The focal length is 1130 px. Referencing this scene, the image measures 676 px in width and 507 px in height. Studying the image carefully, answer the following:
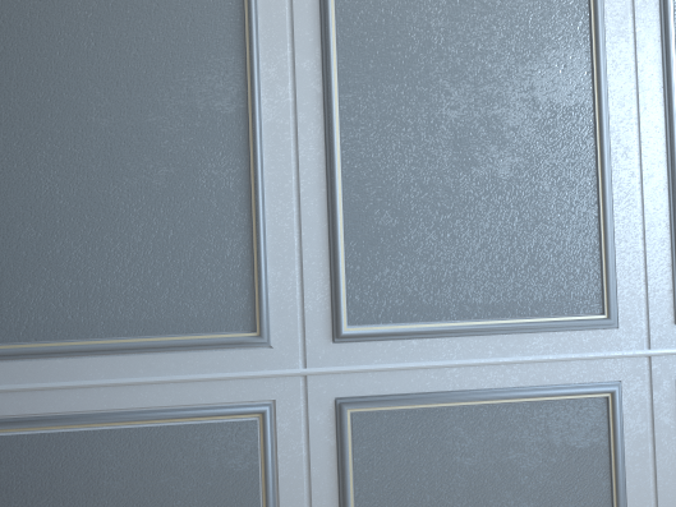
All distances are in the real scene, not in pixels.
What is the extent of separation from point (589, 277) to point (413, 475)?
773 mm

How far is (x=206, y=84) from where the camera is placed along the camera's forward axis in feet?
10.3

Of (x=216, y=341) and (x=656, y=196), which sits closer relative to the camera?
(x=216, y=341)

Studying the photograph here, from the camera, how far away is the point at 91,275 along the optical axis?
10.2 ft

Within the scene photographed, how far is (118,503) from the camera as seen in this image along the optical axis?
10.2 ft

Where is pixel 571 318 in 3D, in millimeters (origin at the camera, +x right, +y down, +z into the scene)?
(679, 188, 3355)

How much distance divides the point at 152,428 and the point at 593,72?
1.64 meters

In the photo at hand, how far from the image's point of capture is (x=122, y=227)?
311 cm

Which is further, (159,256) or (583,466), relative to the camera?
(583,466)

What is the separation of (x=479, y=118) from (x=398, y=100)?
0.25m

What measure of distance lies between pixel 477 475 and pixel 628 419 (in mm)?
482

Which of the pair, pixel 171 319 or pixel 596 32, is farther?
pixel 596 32

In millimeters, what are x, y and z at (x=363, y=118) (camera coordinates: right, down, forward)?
(73, -387, 3232)

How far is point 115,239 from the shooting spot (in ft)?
10.2

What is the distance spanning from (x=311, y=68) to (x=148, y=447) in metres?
1.15

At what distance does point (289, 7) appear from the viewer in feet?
10.5

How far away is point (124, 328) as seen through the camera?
10.2 ft

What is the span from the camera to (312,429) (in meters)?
3.22

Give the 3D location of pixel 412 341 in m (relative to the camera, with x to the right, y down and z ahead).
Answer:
(0.21, 0.25, 3.27)

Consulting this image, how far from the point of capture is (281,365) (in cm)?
320

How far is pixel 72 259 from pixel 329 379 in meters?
0.79
